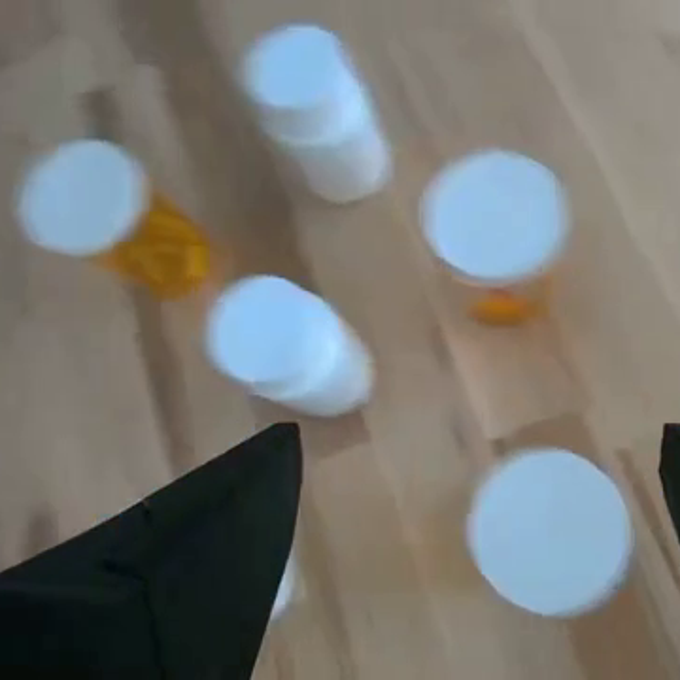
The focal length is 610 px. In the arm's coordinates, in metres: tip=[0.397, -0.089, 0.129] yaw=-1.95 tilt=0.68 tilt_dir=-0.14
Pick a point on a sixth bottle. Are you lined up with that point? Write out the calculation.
Sixth bottle: at (552, 529)
Spot straight below the gripper: (513, 478)
Error right in the picture ≈ 0.010 m
Error up in the picture ≈ -0.014 m
Picture right, in the arm's axes = (cos(yaw), sin(yaw)) = (cos(-1.95), sin(-1.95)) = (-0.370, -0.929)
Picture up, in the arm's axes = (-sin(yaw), cos(yaw)) = (0.929, -0.370)
Move = error right · picture right + error up · picture up = 0.010 · (-0.370, -0.929) + (-0.014) · (0.929, -0.370) = (-0.017, -0.004) m
Target = tip + move = (0.397, -0.089) + (-0.017, -0.004) = (0.380, -0.093) m
Distance to move = √((-0.017)² + (-0.004)²) = 0.017 m
Lined up (within 0.02 m)? 0.017 < 0.02, so yes
